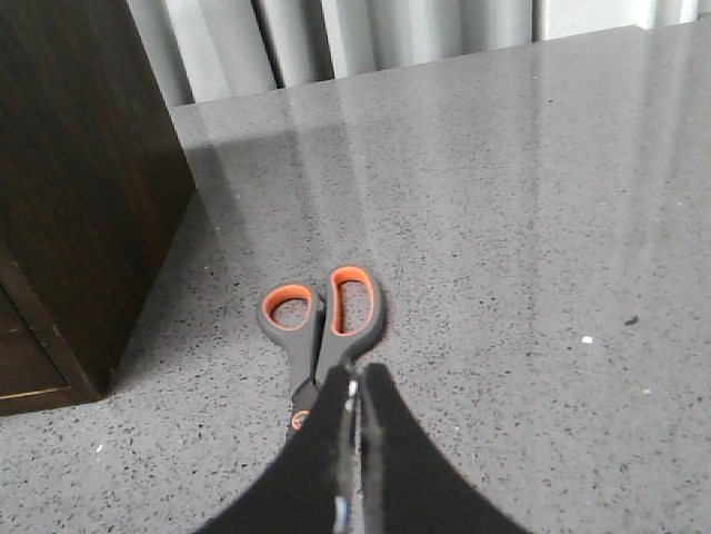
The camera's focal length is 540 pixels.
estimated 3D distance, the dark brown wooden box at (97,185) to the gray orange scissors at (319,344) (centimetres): 16.4
